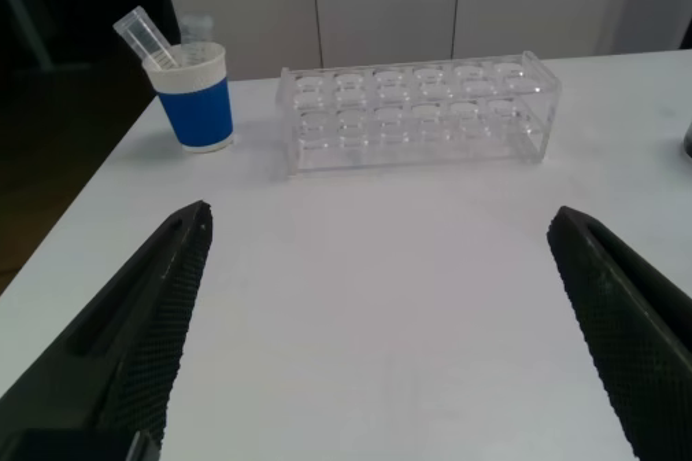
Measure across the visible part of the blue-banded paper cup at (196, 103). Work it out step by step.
Real span ≈ 8.8 cm
Edge pixels: (186, 67), (210, 151)
Span in the image = √((210 - 186)² + (151 - 67)²) = 87 px
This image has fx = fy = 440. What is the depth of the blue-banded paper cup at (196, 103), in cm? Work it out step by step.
Distance from the camera = focal length × real span / span in the image = 440 × 8.8 / 87 = 44.5 cm
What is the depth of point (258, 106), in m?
0.538
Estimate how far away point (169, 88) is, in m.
0.409
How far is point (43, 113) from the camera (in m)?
2.471
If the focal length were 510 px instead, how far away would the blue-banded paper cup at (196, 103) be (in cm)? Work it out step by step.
Distance from the camera = focal length × real span / span in the image = 510 × 8.8 / 87 = 51.6 cm
